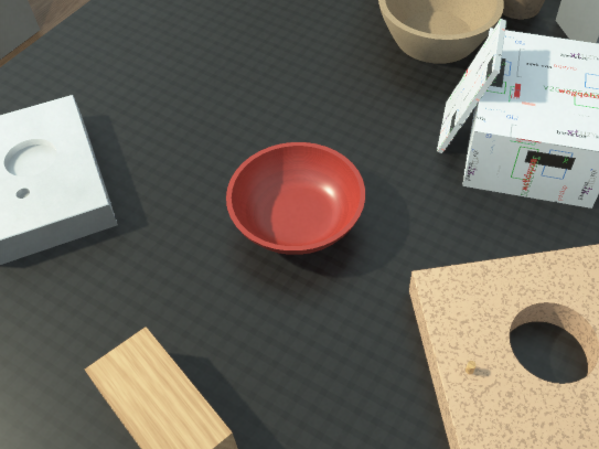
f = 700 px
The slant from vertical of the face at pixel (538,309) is 0 deg.
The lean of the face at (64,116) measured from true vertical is 90 deg.
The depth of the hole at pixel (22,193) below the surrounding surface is 0.4 cm.
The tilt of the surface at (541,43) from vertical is 90 deg.
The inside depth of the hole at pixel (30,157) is 0.5 cm.
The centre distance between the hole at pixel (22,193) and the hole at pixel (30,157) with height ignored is 2.9 cm.
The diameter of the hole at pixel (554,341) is 4.6 cm.
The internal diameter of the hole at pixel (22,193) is 0.8 cm.
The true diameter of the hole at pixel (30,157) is 3.1 cm.
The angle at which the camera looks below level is 54 deg.
